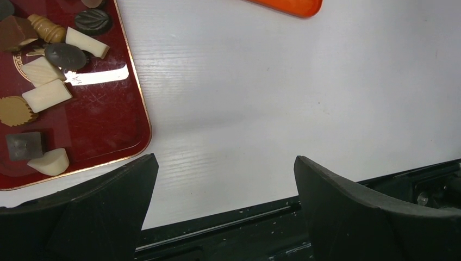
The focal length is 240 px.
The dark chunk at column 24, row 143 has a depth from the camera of 22.8 centimetres.
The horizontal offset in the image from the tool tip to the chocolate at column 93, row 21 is 13.9 centimetres left.
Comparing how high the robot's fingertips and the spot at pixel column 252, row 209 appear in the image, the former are higher.
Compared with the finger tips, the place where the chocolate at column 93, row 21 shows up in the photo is higher.
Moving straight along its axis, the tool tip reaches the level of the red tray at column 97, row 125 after 8.9 centimetres.
